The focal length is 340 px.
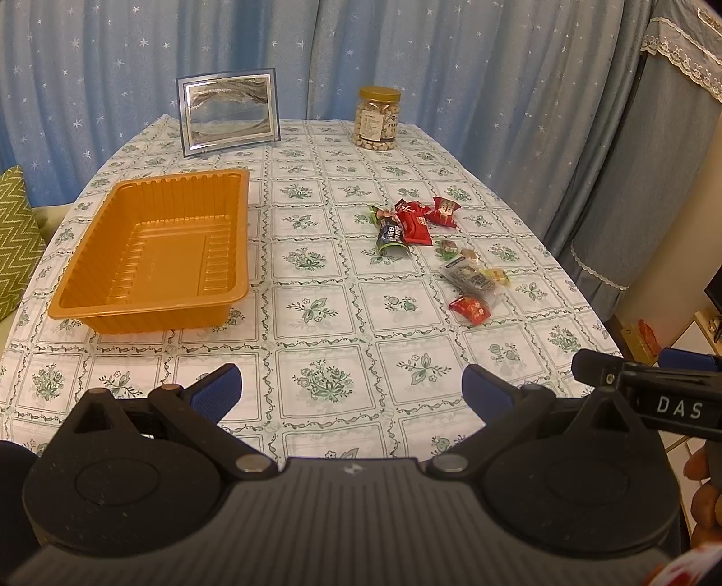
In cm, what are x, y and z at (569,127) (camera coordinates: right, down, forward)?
(89.2, -64.9, 106.1)

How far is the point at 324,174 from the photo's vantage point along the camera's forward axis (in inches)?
23.80

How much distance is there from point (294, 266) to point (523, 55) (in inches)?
40.51

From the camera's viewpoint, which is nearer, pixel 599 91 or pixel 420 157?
pixel 420 157

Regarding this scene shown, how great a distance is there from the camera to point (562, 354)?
34.9cm

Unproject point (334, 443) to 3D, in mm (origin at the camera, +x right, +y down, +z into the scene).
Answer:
(-15, 132, 258)

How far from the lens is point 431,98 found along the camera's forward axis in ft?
3.169

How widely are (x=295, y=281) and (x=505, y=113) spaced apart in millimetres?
979

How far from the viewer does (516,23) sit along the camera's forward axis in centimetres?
72.4

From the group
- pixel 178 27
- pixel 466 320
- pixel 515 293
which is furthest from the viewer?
pixel 178 27

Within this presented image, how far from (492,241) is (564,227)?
3.670 feet

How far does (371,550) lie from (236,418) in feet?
0.845

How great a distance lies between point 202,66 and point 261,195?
0.573 m

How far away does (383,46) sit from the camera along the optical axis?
2.596ft

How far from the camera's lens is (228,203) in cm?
46.8

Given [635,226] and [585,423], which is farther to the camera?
[635,226]

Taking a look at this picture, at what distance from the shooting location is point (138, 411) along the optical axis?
78 millimetres

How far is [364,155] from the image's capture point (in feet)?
2.274

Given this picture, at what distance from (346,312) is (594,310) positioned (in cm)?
146.3

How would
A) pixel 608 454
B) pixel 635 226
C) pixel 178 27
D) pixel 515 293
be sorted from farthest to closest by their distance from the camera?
pixel 635 226
pixel 178 27
pixel 515 293
pixel 608 454

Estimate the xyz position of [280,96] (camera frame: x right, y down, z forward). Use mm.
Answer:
(-200, -522, 813)

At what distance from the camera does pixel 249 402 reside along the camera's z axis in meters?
0.276
